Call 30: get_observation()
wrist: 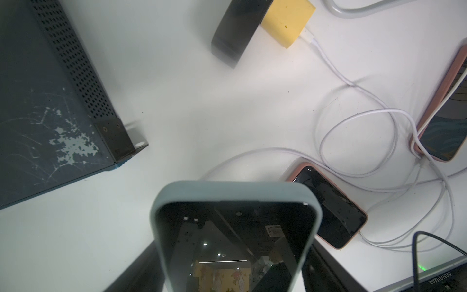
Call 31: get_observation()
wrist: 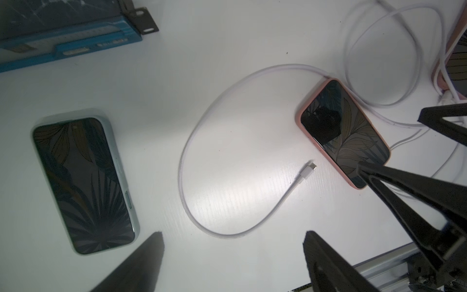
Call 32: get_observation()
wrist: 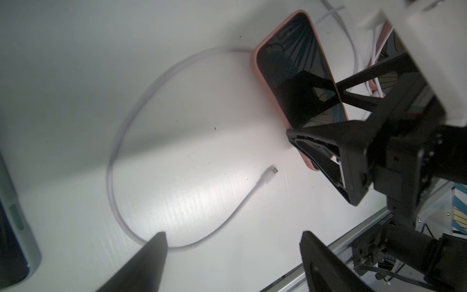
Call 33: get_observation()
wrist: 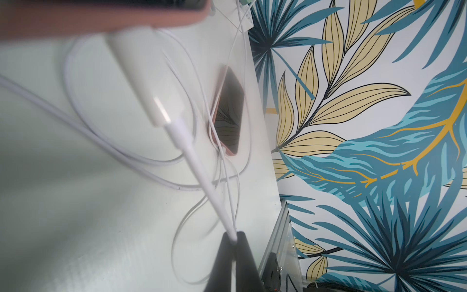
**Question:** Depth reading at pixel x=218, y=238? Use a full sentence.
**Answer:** Measured from the camera, pixel x=218, y=238 is 0.216 meters away.

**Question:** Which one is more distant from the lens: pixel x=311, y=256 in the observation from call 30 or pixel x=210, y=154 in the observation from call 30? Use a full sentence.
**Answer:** In terms of distance to the camera, between pixel x=311, y=256 in the observation from call 30 and pixel x=210, y=154 in the observation from call 30 the larger belongs to pixel x=210, y=154 in the observation from call 30.

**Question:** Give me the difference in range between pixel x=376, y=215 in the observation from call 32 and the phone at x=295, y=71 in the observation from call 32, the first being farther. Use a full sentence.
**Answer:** Subtracting the depth of the phone at x=295, y=71 in the observation from call 32 from that of pixel x=376, y=215 in the observation from call 32 gives 0.157 meters.

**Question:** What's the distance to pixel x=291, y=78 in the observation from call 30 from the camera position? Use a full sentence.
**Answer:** Pixel x=291, y=78 in the observation from call 30 lies at roughly 0.213 meters from the camera.

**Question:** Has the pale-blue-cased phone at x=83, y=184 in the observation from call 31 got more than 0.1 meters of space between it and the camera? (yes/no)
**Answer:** Yes.

